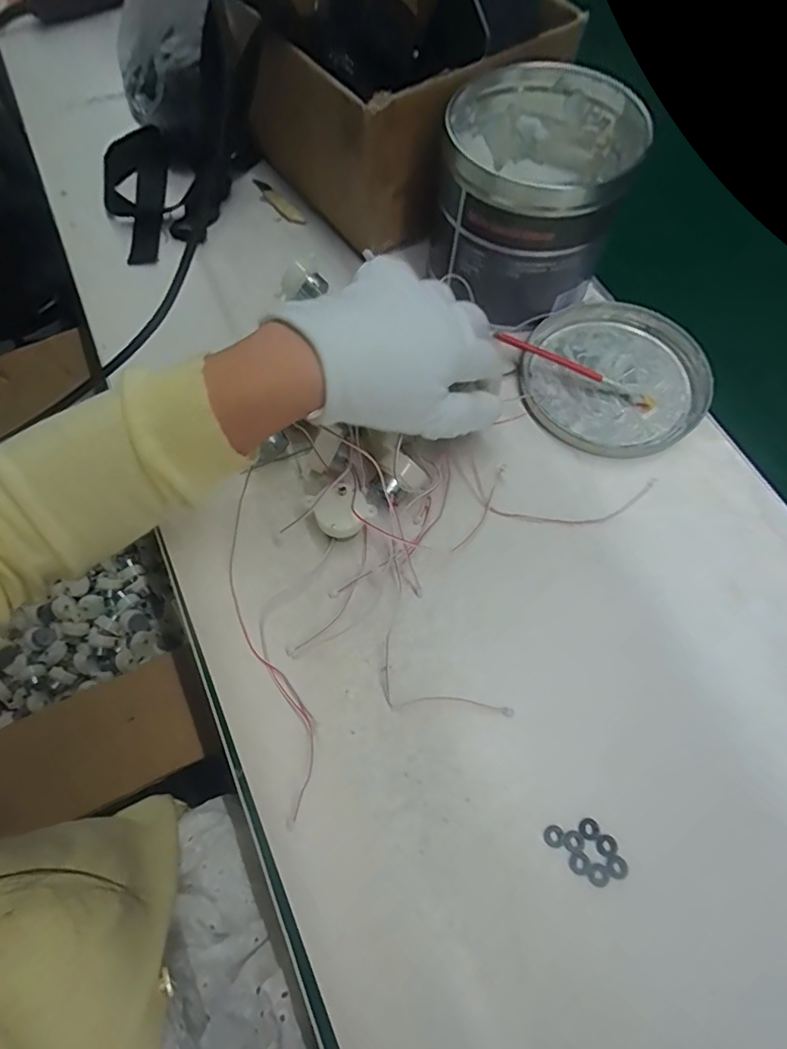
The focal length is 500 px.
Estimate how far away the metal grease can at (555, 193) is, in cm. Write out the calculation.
Endpoints: (534, 61), (534, 322)
True span ≈ 19.1 cm
Apparent span = 322 − 61 = 261 px
Depth = focal length × true span ÷ apparent span = 500 × 19.1 ÷ 261 = 36.6 cm
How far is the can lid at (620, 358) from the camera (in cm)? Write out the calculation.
Endpoints: (518, 381), (713, 381)
True span ≈ 14.6 cm
Apparent span = 713 − 518 = 195 px
Depth = focal length × true span ÷ apparent span = 500 × 14.6 ÷ 195 = 37.4 cm
